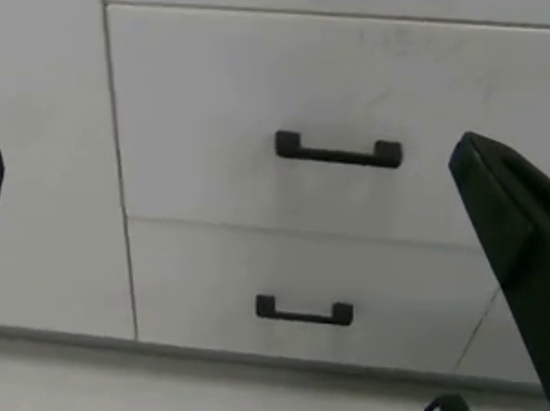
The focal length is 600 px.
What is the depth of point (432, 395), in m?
0.75
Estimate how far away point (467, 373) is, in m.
0.67
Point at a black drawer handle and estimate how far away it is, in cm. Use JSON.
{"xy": [266, 302], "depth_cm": 61.4}
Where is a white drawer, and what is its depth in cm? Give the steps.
Pixel: (416, 291)
Endpoints: (135, 281), (480, 314)
Apparent span = √((480 − 135)² + (314 − 281)²) = 347 px
True span ≈ 35.5 cm
Depth = focal length × true span ÷ apparent span = 600 × 35.5 ÷ 347 = 61.4 cm
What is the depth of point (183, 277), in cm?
60.9
